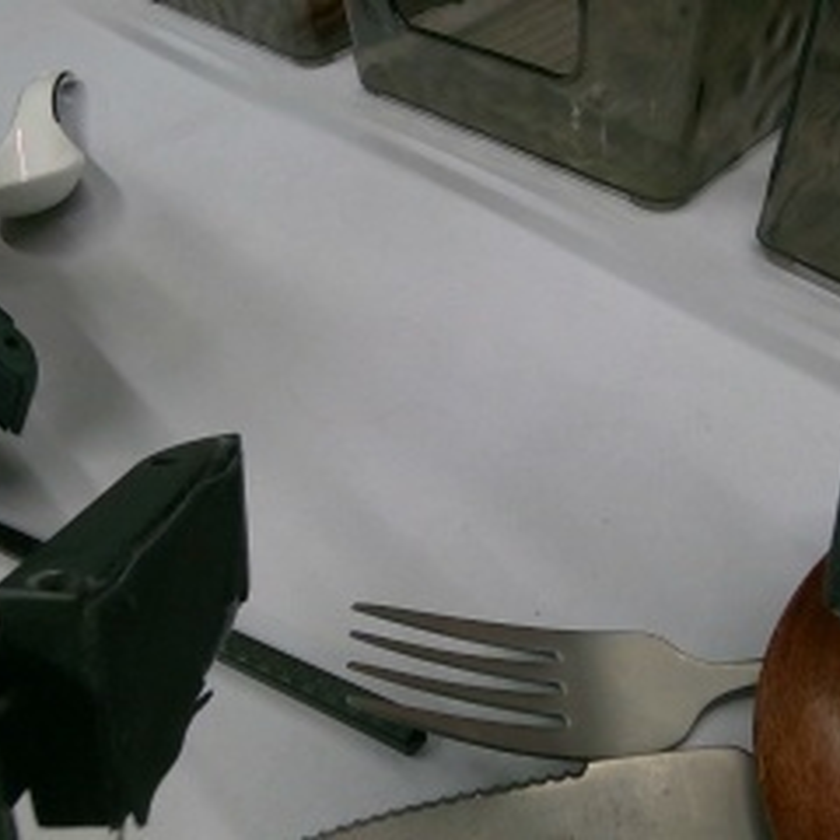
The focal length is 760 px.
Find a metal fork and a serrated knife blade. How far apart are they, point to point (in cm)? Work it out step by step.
Metal fork: at (617, 694), depth ~ 13.4 cm
Serrated knife blade: at (670, 796), depth ~ 12.3 cm
Difference across the image ~ 1.4 cm
Depth difference = 13.4 - 12.3 = 1.1 cm
Total distance = sqrt(difference across the image**2 + depth difference**2) = sqrt(1.4**2 + 1.1**2) = 1.8 cm
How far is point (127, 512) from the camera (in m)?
0.070
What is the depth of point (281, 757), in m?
0.134
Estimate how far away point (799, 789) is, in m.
0.108
